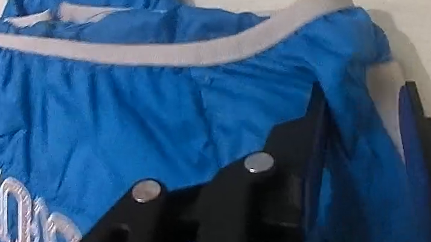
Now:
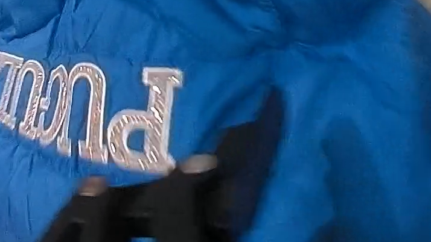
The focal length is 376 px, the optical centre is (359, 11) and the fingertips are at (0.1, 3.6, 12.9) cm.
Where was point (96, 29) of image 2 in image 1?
[65, 173]
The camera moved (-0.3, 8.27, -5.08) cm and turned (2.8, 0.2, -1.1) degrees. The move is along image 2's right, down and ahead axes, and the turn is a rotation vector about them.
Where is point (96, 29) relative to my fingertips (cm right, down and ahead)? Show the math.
Match in image 1: (65, 173)
Lens distortion: too large to triangulate
Depth ≈ 21.7 cm
Right of the camera ≈ -18.6 cm
Down from the camera ≈ 1.3 cm
Offset = (right, down, depth) − fingertips = (-18.6, 1.3, 21.7) − (0.1, 3.6, 12.9) = (-18.7, -2.3, 8.8) cm
If I closed now, would that point be between the fingertips? no
